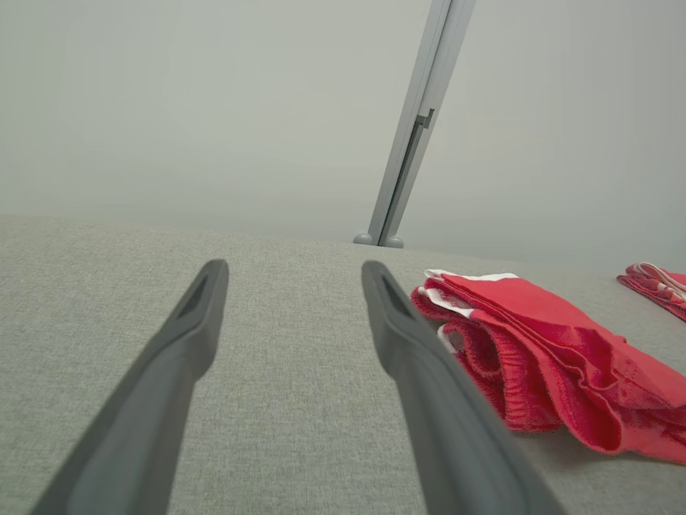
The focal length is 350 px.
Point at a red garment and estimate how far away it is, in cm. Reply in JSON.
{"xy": [561, 374], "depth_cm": 20.2}
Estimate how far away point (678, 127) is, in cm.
65.7
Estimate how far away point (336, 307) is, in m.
0.307
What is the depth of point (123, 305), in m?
0.273
